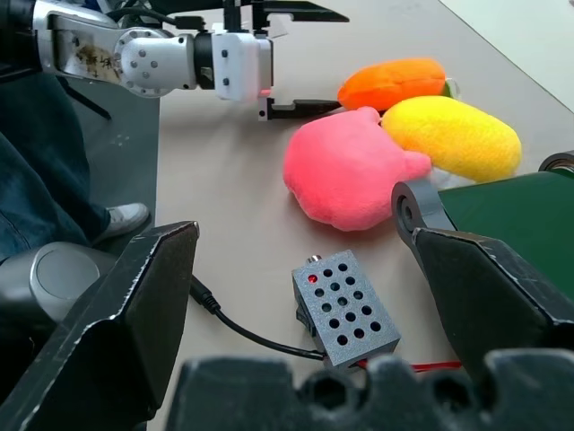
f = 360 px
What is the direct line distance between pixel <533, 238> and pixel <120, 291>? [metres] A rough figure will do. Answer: 0.19m
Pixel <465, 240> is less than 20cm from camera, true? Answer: Yes
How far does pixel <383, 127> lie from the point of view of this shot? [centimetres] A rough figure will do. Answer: 28cm
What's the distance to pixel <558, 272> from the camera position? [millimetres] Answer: 160mm
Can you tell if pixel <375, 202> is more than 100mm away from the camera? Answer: Yes
